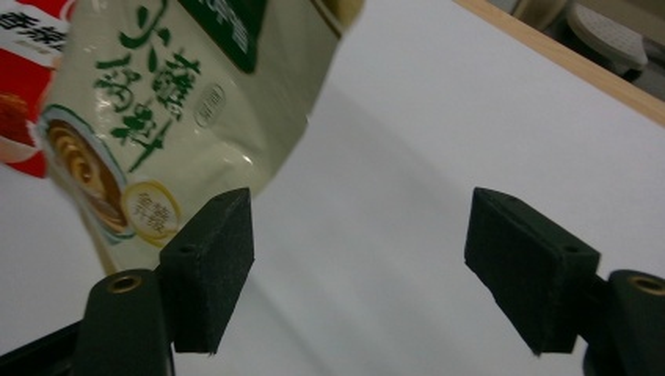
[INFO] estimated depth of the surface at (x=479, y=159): 25.1 cm.
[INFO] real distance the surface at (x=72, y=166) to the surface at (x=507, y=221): 16.9 cm.
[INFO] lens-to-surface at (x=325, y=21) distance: 9.7 cm.
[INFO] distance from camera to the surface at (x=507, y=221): 8.2 cm.
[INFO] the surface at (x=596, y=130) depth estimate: 28.8 cm.
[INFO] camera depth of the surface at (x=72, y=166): 14.7 cm.
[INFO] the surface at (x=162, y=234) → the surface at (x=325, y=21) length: 10.0 cm.
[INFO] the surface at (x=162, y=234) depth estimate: 13.4 cm.
